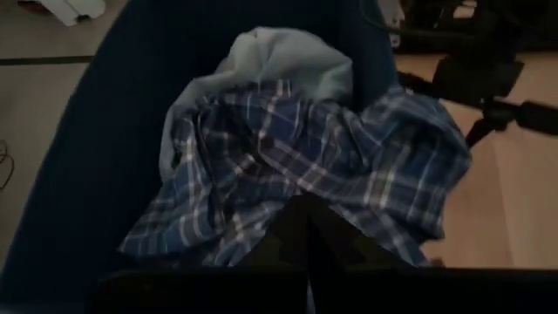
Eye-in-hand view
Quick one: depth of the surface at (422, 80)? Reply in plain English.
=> In this image, the depth of the surface at (422, 80) is roughly 34.6 cm.
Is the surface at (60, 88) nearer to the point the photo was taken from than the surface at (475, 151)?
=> no
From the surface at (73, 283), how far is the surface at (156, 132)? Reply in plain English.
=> The 3D distance between the surface at (73, 283) and the surface at (156, 132) comes to 18.3 cm.
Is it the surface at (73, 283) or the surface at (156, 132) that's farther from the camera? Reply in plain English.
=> Between the surface at (156, 132) and the surface at (73, 283), the one that lies farther from the camera is the surface at (156, 132).
